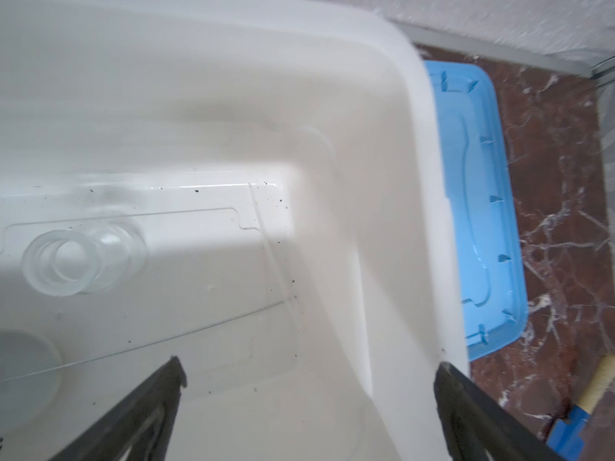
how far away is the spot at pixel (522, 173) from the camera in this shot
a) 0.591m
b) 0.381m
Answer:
b) 0.381m
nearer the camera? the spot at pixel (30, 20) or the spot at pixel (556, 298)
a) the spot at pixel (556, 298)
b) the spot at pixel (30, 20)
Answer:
b) the spot at pixel (30, 20)
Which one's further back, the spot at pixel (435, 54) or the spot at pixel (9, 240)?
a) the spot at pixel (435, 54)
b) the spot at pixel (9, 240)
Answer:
a) the spot at pixel (435, 54)
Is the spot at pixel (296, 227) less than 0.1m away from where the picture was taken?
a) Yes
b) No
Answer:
b) No
